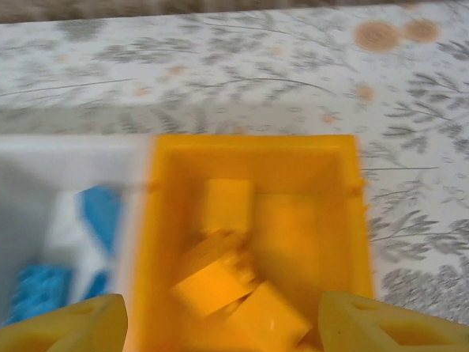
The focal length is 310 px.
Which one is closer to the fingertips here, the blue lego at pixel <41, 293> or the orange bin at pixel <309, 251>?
It's the orange bin that's closer.
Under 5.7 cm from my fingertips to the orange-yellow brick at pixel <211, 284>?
No
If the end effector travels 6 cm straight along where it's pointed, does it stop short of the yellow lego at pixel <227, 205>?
Yes
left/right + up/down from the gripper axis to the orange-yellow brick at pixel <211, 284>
It's 0.5 cm left and 6.1 cm down.
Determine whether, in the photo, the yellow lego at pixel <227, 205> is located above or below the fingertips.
The yellow lego at pixel <227, 205> appears above the fingertips in the photo.
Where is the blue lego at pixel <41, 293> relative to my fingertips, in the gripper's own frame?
The gripper should go 12.8 cm left, 8.9 cm down and 10.0 cm forward.
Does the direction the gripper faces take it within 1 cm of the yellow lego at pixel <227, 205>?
No
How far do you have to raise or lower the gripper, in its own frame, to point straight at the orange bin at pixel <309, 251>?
Move the gripper 6.6 cm down.
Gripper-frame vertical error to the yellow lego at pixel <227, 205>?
Move 2.9 cm down.
